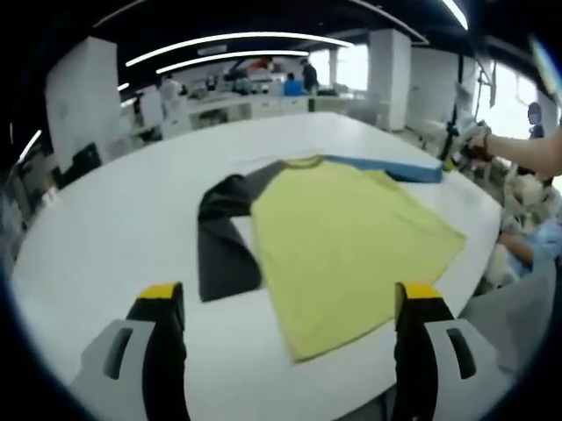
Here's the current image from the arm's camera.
> Camera-to-pixel (178, 289) range (mm)?
Depth: 92 mm.
> What is the true 3D distance from pixel (178, 289) to pixel (373, 139) (mm)?
Best guess: 802 mm.
> What is the depth value of pixel (406, 184) (mm)?
I'd say 410 mm.
> Please tell me the depth of pixel (212, 257) as seen from the camera. Measure in mm.
Pixel (212, 257) sits about 251 mm away.
> what depth is pixel (391, 254) at
Measure in mm.
Looks like 247 mm.
> Need depth of pixel (373, 139) from the camera. Measure in mm.
The camera is 687 mm from pixel (373, 139).
> Pixel (238, 203) — depth (mm)?
The depth is 342 mm.
> Could you check if pixel (179, 245) is closer to the camera than 100 mm?
no
